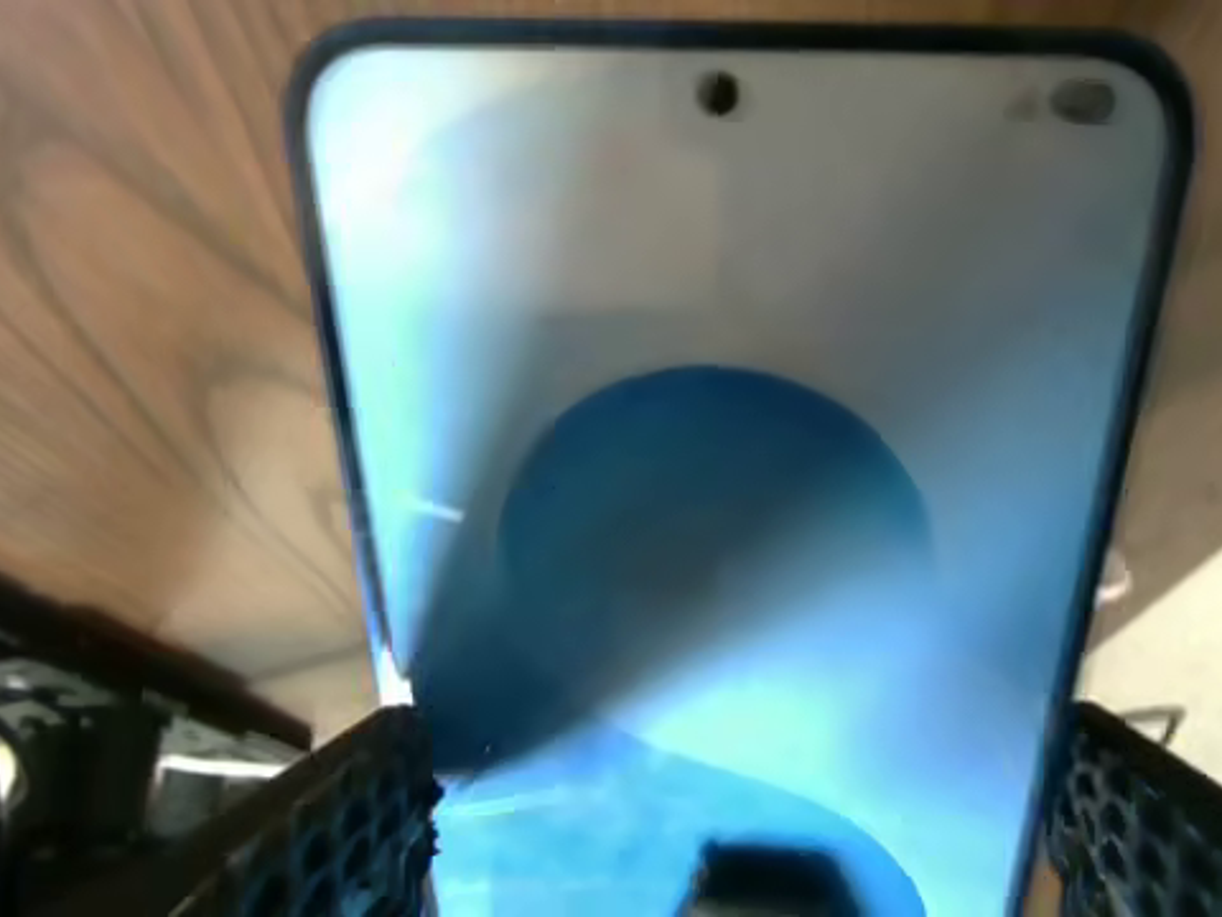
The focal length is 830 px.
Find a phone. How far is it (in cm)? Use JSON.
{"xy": [737, 266], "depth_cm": 6.8}
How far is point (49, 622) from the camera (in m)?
0.41
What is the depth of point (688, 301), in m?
0.07
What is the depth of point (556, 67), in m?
0.06
